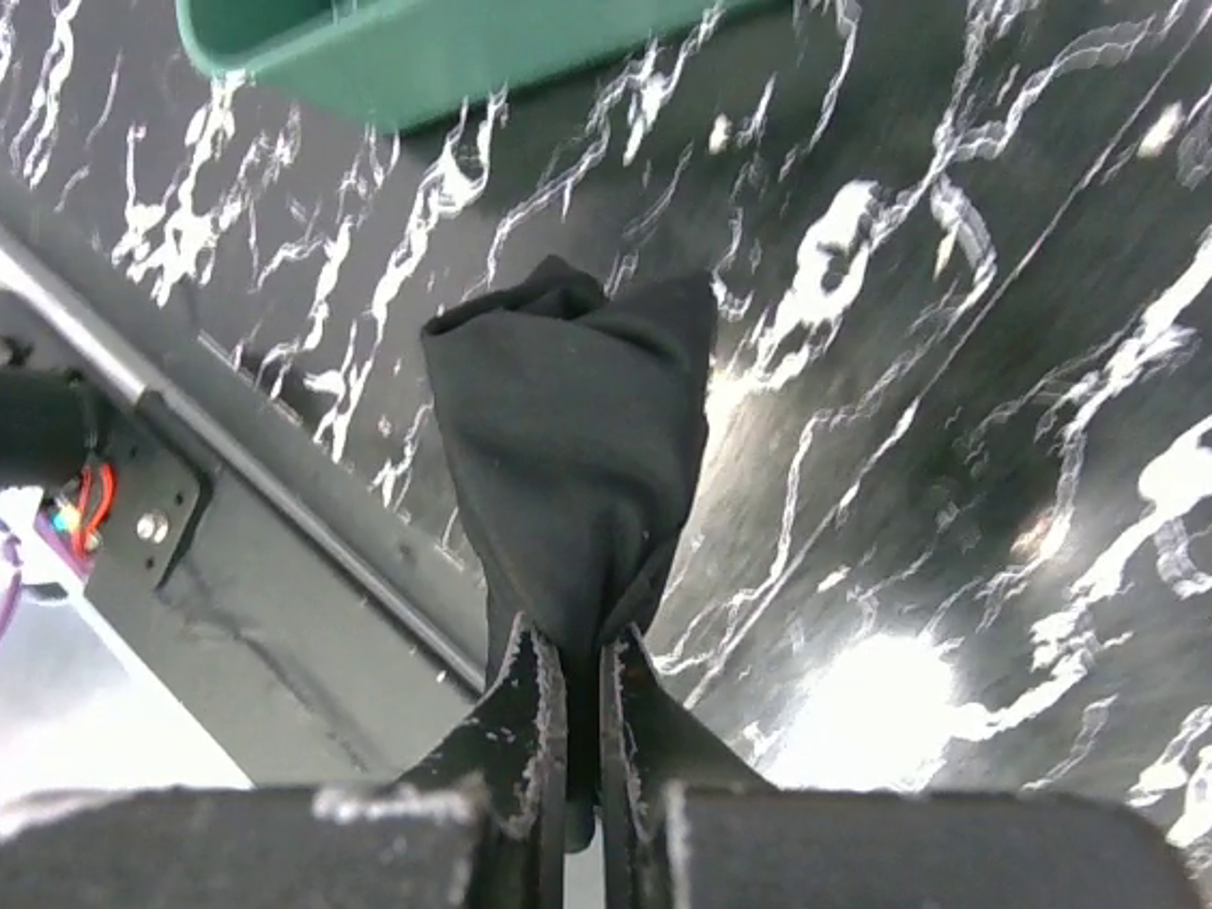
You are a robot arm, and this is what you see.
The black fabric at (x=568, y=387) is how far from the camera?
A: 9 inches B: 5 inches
B
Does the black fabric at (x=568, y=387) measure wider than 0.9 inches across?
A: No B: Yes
B
